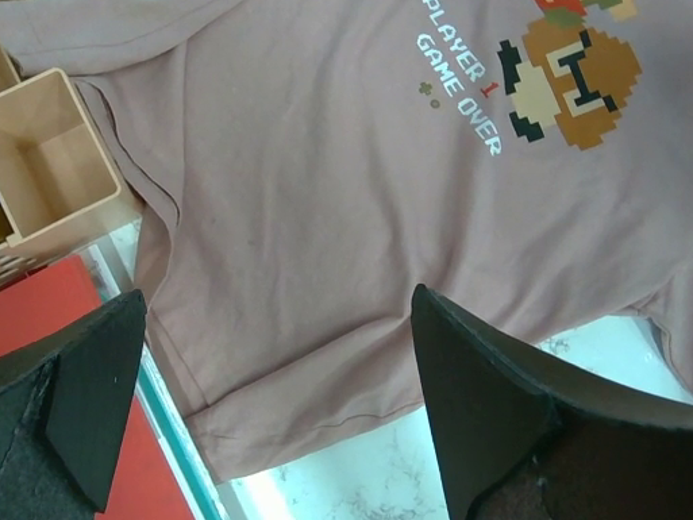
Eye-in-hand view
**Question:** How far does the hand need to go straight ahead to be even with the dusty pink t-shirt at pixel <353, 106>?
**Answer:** 255 mm

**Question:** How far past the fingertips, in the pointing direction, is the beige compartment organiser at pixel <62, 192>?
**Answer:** 188 mm

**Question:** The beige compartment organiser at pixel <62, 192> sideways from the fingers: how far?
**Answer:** Left: 157 mm

